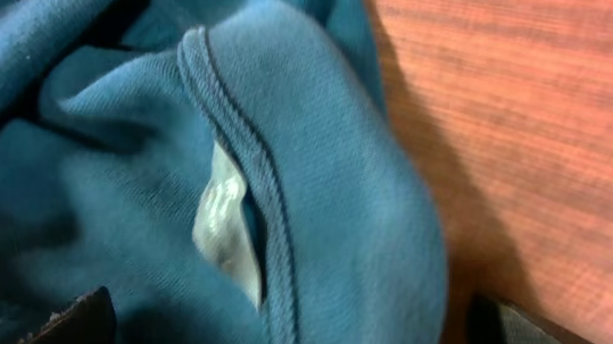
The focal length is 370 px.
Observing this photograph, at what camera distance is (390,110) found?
0.389ft

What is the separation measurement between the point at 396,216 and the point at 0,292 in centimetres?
14.7

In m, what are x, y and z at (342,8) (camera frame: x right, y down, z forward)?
(0.012, -0.054, 0.122)

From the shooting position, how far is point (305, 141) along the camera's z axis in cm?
10.1

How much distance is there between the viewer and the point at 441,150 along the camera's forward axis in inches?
4.34

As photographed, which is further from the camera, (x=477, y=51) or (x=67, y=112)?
(x=67, y=112)

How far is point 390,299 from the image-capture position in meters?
0.084

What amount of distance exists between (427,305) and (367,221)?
0.91 inches

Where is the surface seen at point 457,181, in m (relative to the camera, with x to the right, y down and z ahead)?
(0.044, 0.003, 0.107)

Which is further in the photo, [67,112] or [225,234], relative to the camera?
[67,112]

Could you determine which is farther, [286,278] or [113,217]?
[113,217]

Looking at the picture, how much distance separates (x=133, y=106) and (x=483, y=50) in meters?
0.111

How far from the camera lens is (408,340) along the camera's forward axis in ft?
0.267

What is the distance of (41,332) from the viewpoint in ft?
0.220

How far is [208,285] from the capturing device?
11.5 centimetres

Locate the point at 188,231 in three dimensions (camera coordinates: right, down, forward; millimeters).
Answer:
(-39, 19, 120)

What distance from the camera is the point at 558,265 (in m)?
0.094

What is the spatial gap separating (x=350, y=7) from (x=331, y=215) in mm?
71

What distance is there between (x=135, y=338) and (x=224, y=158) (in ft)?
0.219

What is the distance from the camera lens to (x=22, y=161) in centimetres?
13.9

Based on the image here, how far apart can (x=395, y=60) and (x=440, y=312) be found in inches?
3.05
